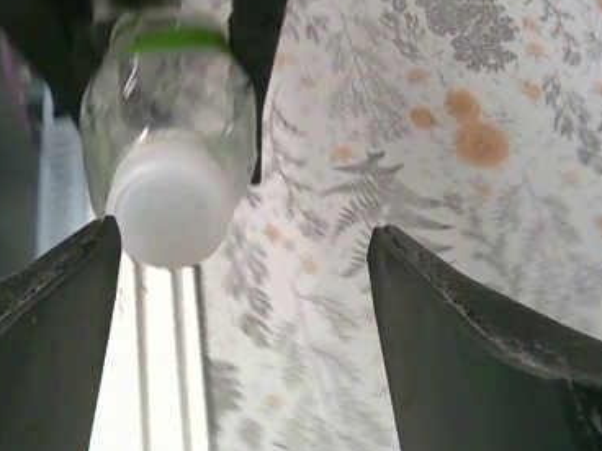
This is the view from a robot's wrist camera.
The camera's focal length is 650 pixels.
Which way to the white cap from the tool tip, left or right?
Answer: left
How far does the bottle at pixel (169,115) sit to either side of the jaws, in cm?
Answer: left by 2.3 centimetres
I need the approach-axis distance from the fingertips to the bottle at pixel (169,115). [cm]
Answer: 5.0 centimetres
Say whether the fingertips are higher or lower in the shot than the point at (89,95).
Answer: lower
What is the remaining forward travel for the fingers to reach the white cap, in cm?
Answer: 1.5 centimetres
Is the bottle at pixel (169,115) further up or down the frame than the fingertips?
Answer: up
